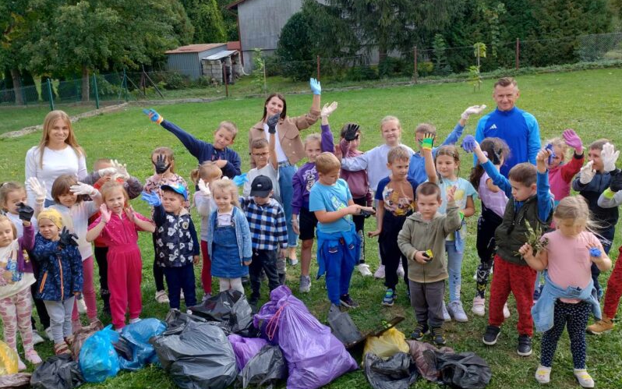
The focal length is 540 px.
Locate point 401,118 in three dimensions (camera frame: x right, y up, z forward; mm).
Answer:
(2483, 2088, 14885)

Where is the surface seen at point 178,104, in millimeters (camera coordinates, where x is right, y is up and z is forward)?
(-6064, 4123, 24517)

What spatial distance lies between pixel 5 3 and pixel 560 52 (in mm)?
26384

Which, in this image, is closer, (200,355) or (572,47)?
(200,355)

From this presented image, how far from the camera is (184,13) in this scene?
119ft

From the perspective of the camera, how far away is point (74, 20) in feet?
80.2

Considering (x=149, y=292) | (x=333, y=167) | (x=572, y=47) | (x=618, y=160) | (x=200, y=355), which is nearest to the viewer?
(x=200, y=355)

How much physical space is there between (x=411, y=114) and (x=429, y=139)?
11179mm

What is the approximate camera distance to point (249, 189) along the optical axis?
18.7 ft

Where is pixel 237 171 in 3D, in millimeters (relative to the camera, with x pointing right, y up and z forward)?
(-853, 271, 6222)

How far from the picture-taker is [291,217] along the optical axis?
6018mm

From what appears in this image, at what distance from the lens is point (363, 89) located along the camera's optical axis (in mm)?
23849

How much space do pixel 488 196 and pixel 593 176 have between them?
0.92 meters

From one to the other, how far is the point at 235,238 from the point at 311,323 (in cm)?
124

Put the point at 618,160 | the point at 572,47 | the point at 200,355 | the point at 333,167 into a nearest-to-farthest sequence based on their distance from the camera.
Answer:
the point at 200,355, the point at 333,167, the point at 618,160, the point at 572,47

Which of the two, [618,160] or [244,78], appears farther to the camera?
[244,78]

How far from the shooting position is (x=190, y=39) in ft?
125

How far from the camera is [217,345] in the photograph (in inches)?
162

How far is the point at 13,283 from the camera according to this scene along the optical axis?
446 centimetres

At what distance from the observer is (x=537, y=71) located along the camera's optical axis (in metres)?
23.0

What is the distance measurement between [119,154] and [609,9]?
2395 centimetres

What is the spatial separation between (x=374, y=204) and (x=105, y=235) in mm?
2693

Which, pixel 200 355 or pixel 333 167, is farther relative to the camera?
pixel 333 167
